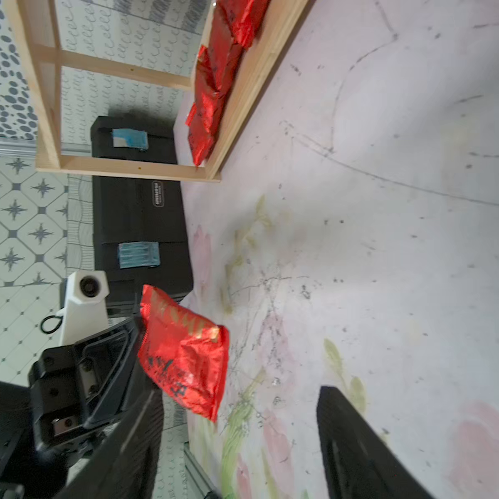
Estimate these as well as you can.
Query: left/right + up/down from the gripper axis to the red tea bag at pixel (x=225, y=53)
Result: Adjust 1 cm left and 12 cm up.
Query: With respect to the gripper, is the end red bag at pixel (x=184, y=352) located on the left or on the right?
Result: Easy: left.
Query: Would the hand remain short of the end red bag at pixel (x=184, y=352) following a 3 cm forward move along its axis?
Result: Yes
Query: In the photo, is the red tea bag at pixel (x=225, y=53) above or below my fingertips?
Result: In the photo, the red tea bag at pixel (x=225, y=53) is above the fingertips.
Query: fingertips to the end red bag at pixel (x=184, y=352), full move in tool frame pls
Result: You'd move 3 cm left, 4 cm down and 6 cm forward.
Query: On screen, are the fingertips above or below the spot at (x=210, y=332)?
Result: In the camera image, the fingertips are below the spot at (x=210, y=332).
